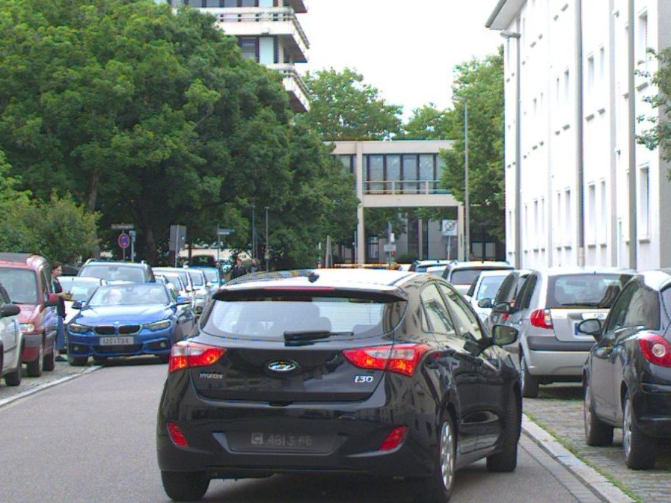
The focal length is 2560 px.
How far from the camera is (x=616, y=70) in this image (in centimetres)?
6306

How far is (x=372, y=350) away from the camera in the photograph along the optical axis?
15.1 meters

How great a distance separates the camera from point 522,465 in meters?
17.9

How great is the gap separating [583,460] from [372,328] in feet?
15.3

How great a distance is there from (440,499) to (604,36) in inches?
1944

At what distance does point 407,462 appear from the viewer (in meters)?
15.1

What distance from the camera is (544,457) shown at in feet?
64.3

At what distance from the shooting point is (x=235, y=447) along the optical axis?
595 inches

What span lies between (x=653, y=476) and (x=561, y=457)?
6.39ft

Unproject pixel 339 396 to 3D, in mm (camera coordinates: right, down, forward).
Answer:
(22, 845, 15022)

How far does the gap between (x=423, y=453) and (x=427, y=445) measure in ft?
0.18

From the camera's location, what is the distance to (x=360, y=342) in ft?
49.8

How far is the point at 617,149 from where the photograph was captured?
61236 mm

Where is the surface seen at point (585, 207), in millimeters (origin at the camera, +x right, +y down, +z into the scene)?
(6568, -1151, 67428)

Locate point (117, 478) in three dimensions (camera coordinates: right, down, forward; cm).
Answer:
(-152, 157, 1786)

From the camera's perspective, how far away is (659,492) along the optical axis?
16526 millimetres

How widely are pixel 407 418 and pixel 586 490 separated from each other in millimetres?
2296
